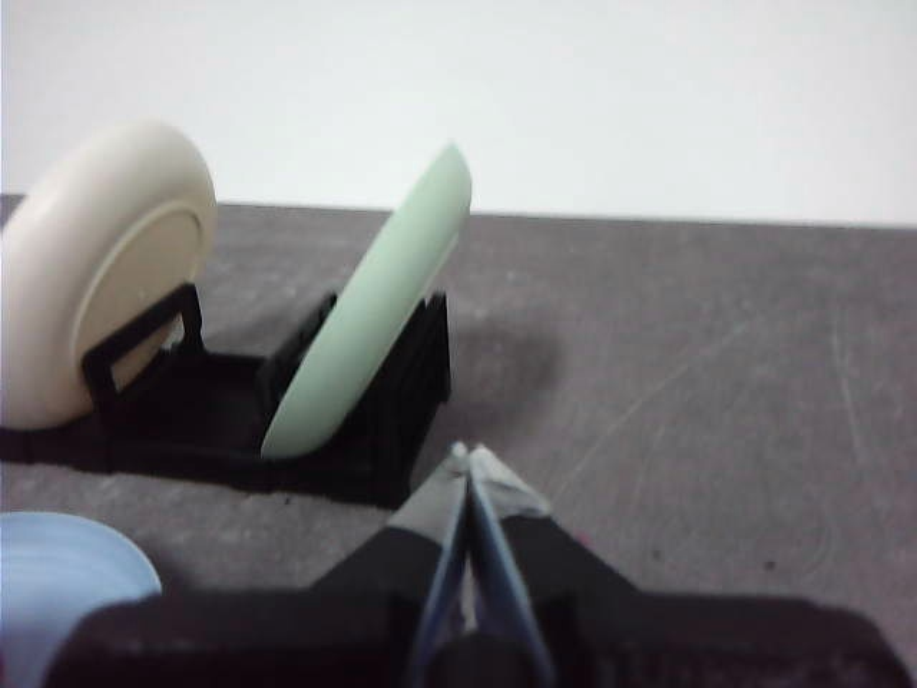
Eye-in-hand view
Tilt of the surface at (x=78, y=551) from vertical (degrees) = 39
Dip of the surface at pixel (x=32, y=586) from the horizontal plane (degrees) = 14
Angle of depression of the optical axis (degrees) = 30
